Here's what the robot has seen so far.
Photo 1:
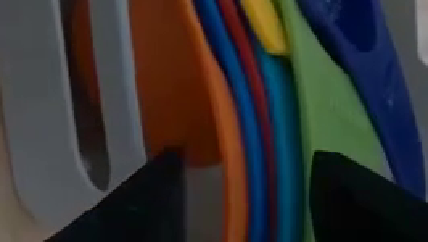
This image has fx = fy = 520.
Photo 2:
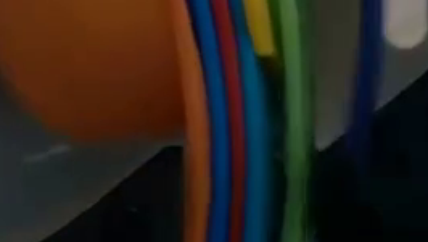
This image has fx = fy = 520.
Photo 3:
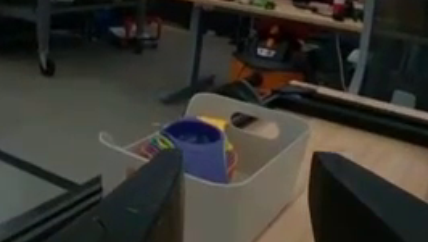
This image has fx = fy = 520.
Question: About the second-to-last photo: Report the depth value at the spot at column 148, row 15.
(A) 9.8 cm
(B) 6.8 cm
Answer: (A)

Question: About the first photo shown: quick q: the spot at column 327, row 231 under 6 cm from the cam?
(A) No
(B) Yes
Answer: (A)

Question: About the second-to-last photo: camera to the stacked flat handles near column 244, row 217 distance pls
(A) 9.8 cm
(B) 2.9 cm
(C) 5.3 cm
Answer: (A)

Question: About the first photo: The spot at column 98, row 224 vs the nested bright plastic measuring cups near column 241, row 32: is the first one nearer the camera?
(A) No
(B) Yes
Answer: (B)

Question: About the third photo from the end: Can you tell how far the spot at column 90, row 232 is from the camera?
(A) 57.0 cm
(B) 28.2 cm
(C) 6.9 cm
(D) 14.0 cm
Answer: (C)

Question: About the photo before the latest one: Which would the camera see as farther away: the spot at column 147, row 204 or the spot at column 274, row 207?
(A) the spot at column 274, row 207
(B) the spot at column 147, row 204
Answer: (A)

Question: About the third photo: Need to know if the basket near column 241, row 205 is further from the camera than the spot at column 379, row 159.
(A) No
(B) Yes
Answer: (A)

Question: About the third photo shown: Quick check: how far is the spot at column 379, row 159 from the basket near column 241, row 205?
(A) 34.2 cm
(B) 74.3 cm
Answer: (A)

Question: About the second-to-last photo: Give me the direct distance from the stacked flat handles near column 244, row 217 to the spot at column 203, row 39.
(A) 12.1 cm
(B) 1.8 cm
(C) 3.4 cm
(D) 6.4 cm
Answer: (C)

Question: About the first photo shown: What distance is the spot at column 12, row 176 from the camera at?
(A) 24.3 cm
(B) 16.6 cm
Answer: (B)

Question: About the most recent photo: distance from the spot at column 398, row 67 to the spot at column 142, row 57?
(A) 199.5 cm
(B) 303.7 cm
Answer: (B)

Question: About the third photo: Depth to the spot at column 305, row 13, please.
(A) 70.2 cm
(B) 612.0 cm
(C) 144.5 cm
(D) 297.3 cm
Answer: (D)

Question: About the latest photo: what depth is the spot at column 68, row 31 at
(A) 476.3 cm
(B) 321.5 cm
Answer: (A)

